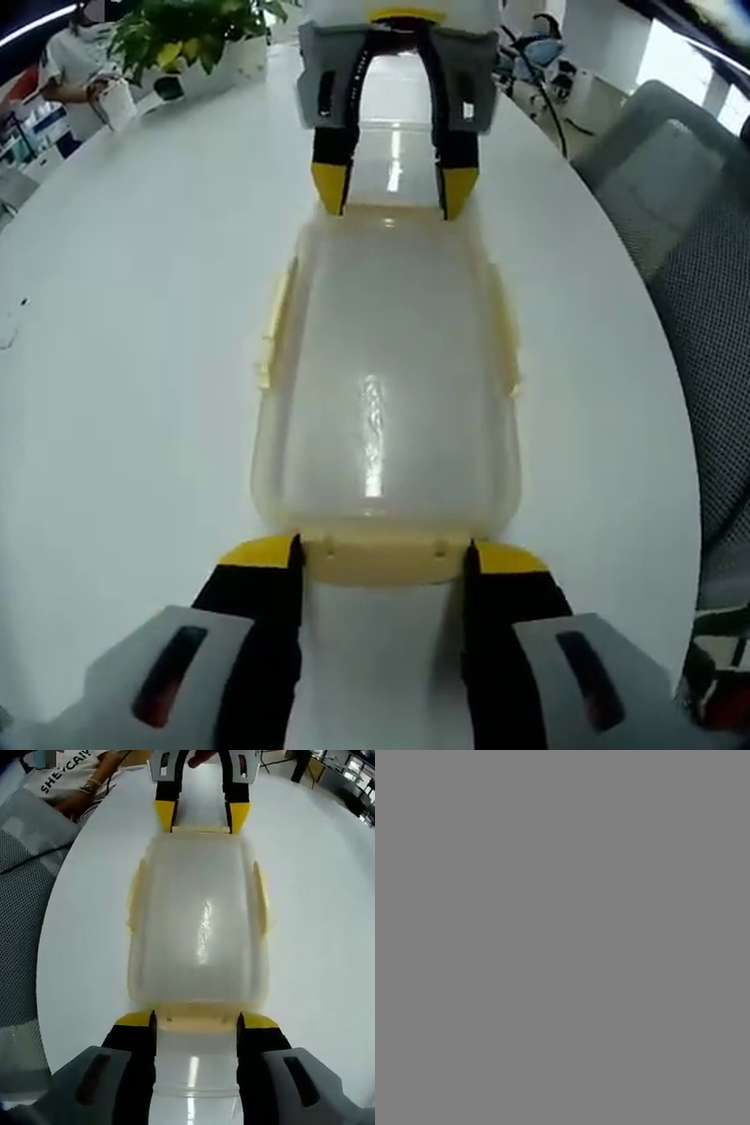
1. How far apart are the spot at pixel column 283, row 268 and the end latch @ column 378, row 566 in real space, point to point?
~16.3 centimeters
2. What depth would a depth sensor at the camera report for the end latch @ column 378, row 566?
~10.7 centimeters
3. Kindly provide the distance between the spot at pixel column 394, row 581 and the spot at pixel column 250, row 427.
~9.1 centimeters
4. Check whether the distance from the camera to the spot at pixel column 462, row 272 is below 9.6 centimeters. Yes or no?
no
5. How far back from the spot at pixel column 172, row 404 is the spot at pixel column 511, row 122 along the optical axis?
~16.0 centimeters
